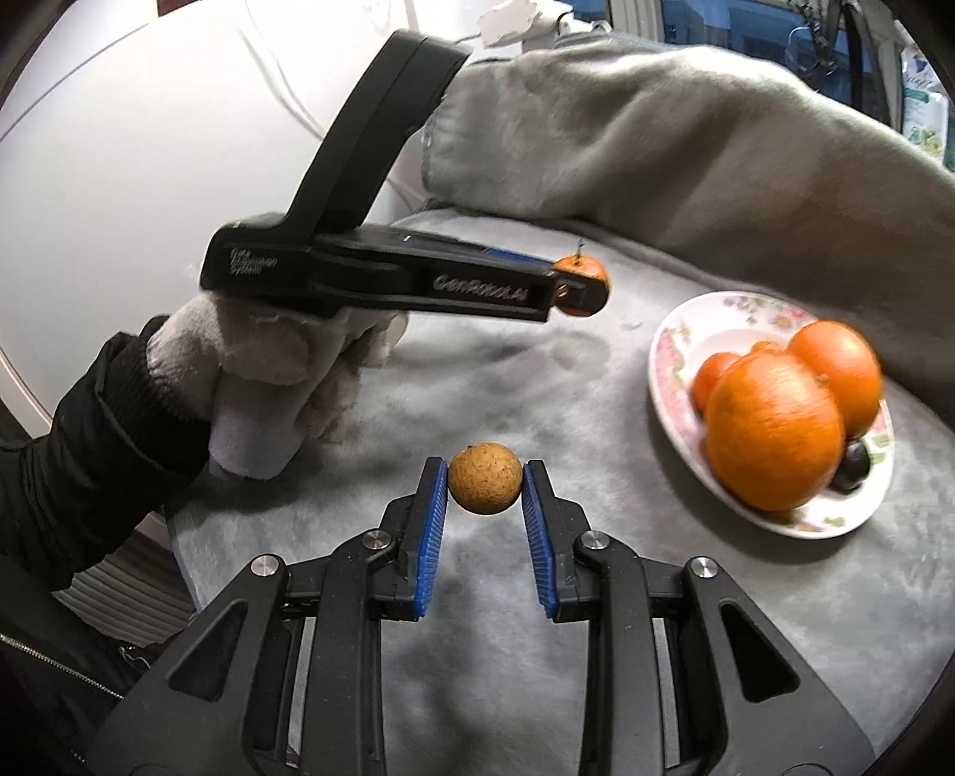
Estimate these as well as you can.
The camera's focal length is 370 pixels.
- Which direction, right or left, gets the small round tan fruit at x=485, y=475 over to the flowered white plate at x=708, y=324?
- right
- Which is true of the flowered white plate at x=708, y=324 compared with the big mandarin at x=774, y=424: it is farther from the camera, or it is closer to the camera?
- farther
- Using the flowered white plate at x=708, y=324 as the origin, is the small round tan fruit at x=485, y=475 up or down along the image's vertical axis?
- down
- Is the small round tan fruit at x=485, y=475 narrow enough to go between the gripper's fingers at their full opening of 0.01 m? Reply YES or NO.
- NO
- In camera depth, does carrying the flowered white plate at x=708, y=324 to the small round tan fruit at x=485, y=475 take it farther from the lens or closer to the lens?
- closer
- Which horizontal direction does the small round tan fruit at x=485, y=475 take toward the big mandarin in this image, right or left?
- right
